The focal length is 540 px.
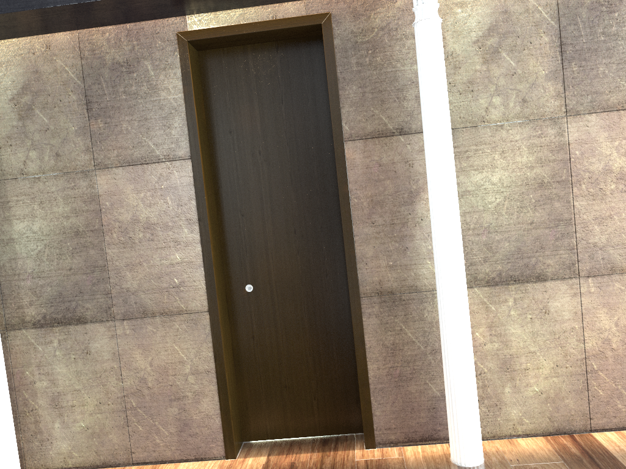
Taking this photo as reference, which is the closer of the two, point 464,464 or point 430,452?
point 464,464

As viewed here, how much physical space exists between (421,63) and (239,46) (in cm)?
128

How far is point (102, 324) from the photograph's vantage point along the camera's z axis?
3609mm

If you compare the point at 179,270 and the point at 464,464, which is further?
the point at 179,270

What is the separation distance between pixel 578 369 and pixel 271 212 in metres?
2.23

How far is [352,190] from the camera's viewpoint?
3445mm

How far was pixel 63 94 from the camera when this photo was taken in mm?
3527

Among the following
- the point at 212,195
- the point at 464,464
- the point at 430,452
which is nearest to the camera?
the point at 464,464

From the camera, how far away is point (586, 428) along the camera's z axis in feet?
11.3

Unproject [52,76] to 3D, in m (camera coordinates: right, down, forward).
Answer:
(-1.69, -1.03, 3.52)

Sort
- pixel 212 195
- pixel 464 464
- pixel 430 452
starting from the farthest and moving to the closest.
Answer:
pixel 212 195
pixel 430 452
pixel 464 464

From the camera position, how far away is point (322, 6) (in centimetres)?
338

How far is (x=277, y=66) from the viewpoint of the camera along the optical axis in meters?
3.66

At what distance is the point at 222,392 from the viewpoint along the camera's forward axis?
11.8ft

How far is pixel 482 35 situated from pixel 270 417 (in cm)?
289

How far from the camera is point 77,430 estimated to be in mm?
3669

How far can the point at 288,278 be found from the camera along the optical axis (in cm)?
375

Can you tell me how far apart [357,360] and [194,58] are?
225 centimetres

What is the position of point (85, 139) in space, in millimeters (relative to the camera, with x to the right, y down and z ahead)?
(-1482, -620, 3537)

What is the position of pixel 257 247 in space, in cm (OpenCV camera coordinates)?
(-39, 9, 375)

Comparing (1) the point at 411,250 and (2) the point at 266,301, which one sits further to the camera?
(2) the point at 266,301

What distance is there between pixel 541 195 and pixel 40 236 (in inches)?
128

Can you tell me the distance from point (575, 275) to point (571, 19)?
157cm
